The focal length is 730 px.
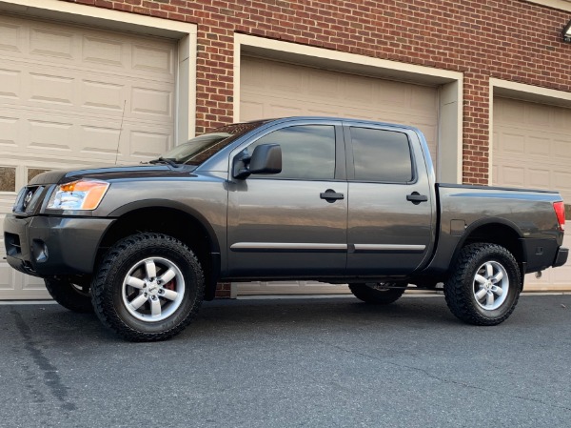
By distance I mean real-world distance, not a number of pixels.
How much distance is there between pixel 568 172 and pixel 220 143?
8390 mm

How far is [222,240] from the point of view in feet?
19.3

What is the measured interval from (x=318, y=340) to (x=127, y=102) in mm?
4341

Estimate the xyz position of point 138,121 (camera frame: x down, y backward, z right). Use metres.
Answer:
(-1.13, -8.92, -1.80)

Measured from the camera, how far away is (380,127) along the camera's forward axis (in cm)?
693

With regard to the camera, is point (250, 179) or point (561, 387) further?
point (250, 179)

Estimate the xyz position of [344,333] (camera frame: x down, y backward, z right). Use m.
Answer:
(1.05, -6.41, 0.52)

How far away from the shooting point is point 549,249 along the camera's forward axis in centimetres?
757

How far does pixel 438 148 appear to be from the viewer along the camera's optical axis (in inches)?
448

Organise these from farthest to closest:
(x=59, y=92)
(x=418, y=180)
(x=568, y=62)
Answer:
1. (x=568, y=62)
2. (x=59, y=92)
3. (x=418, y=180)

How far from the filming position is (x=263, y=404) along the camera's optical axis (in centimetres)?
401

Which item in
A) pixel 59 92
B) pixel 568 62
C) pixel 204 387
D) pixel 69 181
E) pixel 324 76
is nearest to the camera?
pixel 204 387

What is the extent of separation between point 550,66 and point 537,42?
0.48 metres

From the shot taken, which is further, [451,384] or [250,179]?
[250,179]

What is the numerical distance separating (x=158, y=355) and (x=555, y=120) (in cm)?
956

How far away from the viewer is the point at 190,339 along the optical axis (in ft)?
19.1

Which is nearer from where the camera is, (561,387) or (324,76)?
(561,387)

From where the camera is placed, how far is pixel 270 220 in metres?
6.02

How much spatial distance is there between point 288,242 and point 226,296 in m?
3.05

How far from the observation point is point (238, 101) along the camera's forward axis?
30.0 ft

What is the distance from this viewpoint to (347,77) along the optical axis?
34.4 feet

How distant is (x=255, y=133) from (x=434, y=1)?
585cm

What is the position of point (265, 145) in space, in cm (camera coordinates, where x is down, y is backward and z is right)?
(-55, -580, -16)
